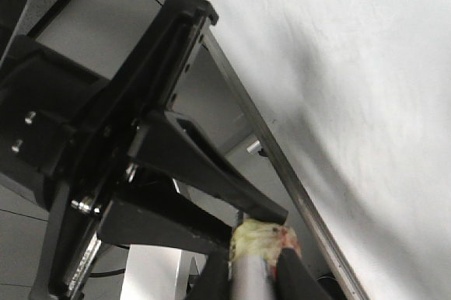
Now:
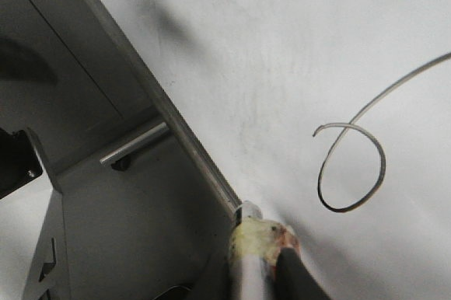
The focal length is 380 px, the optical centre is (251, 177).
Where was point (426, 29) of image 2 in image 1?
out of view
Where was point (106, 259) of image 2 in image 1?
hidden
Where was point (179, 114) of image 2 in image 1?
[284, 155]
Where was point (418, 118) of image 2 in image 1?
out of view
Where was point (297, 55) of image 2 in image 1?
[405, 114]
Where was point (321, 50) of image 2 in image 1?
[437, 112]
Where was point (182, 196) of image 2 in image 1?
hidden
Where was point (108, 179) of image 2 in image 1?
[257, 164]
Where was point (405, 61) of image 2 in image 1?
out of view
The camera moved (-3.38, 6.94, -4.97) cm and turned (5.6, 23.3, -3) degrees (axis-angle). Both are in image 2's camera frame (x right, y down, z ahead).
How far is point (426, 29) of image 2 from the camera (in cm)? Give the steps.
Same point in image 1: out of view, so can't triangulate
Depth by eye: about 18.6 cm
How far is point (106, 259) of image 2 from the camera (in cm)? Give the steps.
Same point in image 1: hidden, so can't triangulate
Depth by eye: about 135.2 cm
